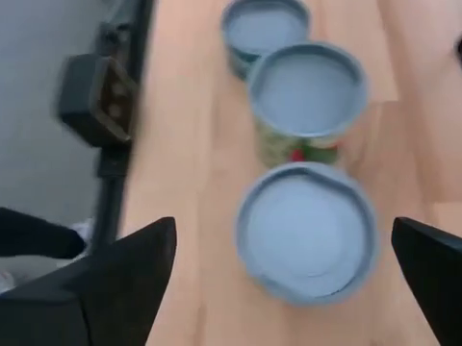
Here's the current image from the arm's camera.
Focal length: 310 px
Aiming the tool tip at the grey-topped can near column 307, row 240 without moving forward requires 1 cm to the right and 2 cm down.
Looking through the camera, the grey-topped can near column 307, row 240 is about 14 cm away.
